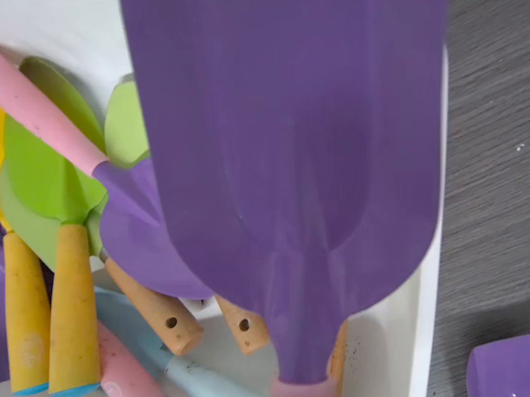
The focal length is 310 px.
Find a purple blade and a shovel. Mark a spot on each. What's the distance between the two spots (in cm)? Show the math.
Purple blade: at (526, 382), depth ≈ 18.5 cm
Shovel: at (133, 230), depth ≈ 20.7 cm
Gap in the image plane ≈ 25.8 cm
Depth gap = 20.7 − 18.5 = 2.2 cm
Total distance = √(gap in the image plane² + depth gap²) = √(25.8² + 2.2²) = 25.9 cm
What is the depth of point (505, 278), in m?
0.202
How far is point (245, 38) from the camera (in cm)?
7.2
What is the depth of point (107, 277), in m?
0.232
